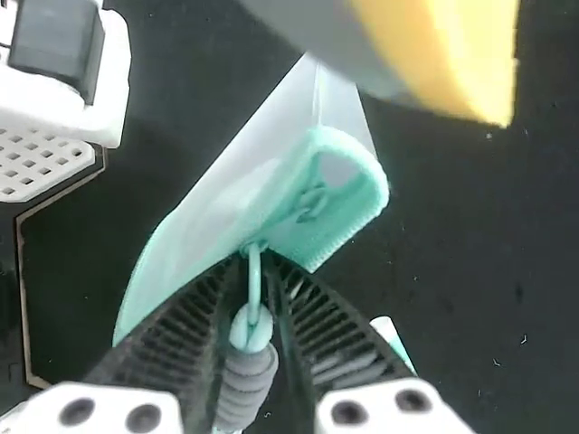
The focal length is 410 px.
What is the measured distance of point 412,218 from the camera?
1.015 ft

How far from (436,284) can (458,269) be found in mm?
22

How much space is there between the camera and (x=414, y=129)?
0.308 metres

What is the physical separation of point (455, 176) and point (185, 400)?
28.8 centimetres

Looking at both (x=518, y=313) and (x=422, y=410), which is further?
(x=518, y=313)

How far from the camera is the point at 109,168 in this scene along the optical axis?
0.250 metres

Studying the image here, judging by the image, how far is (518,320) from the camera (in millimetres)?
338

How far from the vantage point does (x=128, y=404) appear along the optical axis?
7.4 centimetres

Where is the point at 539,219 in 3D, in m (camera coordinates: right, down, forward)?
(0.205, 0.002, 0.343)

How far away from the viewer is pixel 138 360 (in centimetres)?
8.8

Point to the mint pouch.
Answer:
[227, 235]

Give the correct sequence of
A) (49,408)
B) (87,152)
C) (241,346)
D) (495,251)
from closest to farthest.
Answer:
1. (49,408)
2. (241,346)
3. (87,152)
4. (495,251)

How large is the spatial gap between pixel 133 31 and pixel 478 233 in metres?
0.286

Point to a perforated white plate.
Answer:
(45,154)

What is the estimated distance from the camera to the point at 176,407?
75 mm

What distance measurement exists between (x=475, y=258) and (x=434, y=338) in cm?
7.1

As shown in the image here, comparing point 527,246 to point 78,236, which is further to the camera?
point 527,246

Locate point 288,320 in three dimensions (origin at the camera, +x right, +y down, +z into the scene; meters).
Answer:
(-0.002, 0.027, 0.105)

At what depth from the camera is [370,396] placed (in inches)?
3.09
